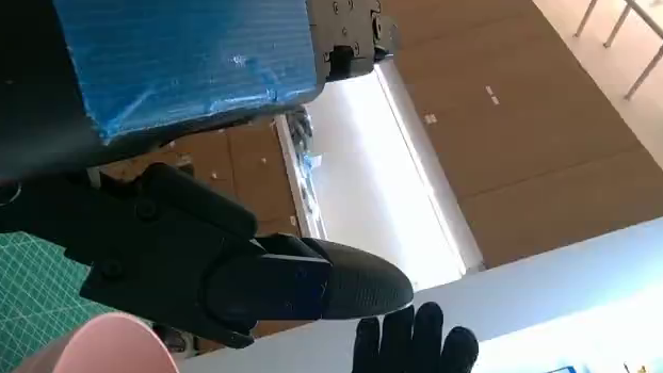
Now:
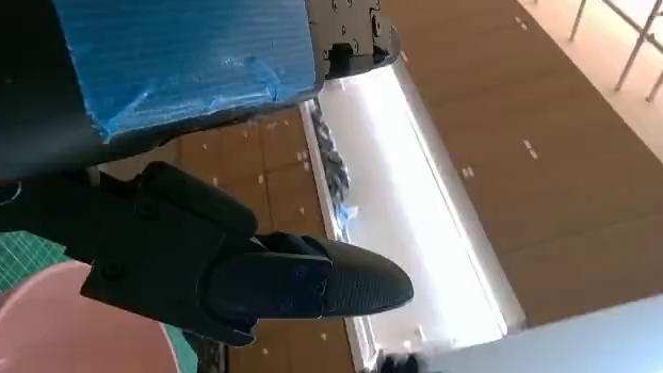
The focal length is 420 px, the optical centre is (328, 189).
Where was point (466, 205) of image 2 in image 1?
[428, 151]
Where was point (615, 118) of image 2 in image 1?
[574, 64]
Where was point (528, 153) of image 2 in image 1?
[490, 100]
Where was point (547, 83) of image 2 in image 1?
[510, 27]
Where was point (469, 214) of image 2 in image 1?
[431, 161]
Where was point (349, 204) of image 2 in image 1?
[312, 152]
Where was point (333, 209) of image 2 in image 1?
[296, 159]
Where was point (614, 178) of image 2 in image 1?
[570, 123]
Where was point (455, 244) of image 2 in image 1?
[418, 191]
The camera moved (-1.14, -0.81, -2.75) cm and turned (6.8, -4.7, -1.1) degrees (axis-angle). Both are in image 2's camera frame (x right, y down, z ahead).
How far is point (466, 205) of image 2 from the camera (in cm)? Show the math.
Match in image 1: (428, 151)
Lens distortion: small
With the camera's turn undone = (428, 151) rotated by (-6.8, 4.7, 1.1) degrees = (465, 203)
Disparity in y = 203 - 205 = -2 px, too small to triangulate
Depth: about 206.7 cm
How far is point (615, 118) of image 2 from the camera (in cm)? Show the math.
Match in image 1: (574, 64)
Lens distortion: small
With the camera's turn undone = (574, 64) rotated by (-6.8, 4.7, 1.1) degrees = (617, 117)
Disparity in x = 617 - 615 = 2 px, too small to triangulate
Depth: about 209.9 cm
